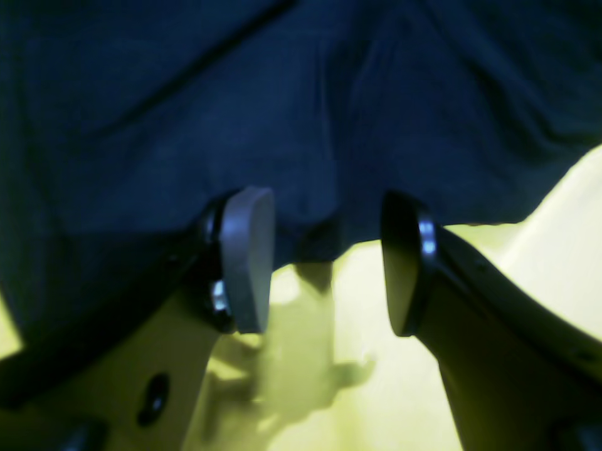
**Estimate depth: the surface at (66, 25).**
0.11 m from the camera.

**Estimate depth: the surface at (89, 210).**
0.12 m from the camera.

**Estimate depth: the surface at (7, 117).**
0.10 m from the camera.

